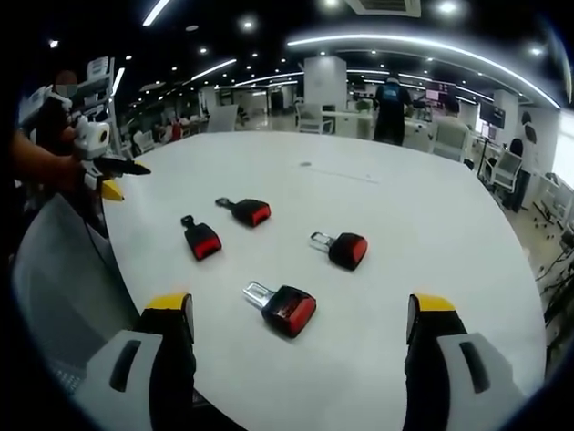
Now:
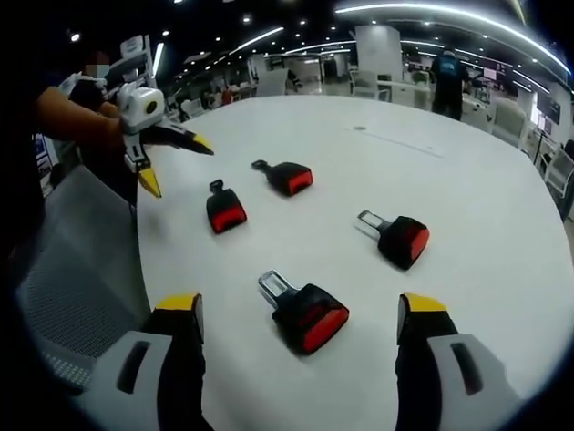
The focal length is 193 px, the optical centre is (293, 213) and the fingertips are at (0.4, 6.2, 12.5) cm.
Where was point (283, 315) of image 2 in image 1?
[269, 311]
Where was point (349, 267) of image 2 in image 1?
[309, 273]
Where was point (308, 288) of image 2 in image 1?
[283, 288]
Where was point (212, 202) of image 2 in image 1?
[191, 235]
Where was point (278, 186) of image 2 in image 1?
[242, 219]
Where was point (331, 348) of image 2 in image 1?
[308, 330]
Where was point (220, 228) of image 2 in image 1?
[200, 255]
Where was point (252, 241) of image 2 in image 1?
[229, 264]
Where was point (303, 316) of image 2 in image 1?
[284, 308]
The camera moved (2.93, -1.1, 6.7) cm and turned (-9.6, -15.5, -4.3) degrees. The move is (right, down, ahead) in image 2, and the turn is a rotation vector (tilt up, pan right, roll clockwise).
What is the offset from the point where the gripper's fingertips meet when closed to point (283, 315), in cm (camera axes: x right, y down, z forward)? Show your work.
Match in image 1: (269, 311)
Lens distortion: small
With the camera's turn undone = (269, 311) rotated by (9.6, 15.5, 4.3) degrees = (316, 273)
Parallax in y = 273 − 315 = -42 px
Pixels from centre = 273 − 213 = 60 px
Depth = (focal length × move down − pixels from centre × move ahead) / parallax = (193 × (-1.1) − 60 × 6.7) / (-42) = (-212.3 − 402) / (-42) = -614.3 / (-42) = 14.6 cm
Right of the camera ≈ -0.8 cm
Down from the camera ≈ 8.6 cm
From the fingertips = (right, down, depth) − fingertips = (-0.8, 8.6, 14.6) − (0.4, 6.2, 12.5) = (-1.2, 2.4, 2.1) cm
Would closing now pinch that exact spot? no
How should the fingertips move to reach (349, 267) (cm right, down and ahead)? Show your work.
Match in image 1: (309, 273)
Lens distortion: small
With the camera's turn undone = (309, 273) rotated by (9.6, 15.5, 4.3) degrees = (359, 244)
Parallax in y = 244 − 267 = -23 px
Pixels from centre = 244 − 213 = 31 px
Depth = (focal length × move down − pixels from centre × move ahead) / parallax = (193 × (-1.1) − 31 × 6.7) / (-23) = (-212.3 − 207.7) / (-23) = -420 / (-23) = 18.3 cm
Right of the camera ≈ 5.6 cm
Down from the camera ≈ 5.4 cm
From the fingertips = (right, down, depth) − fingertips = (5.6, 5.4, 18.3) − (0.4, 6.2, 12.5) = (5.2, -0.8, 5.8) cm
Would closing now pinch that exact spot? no
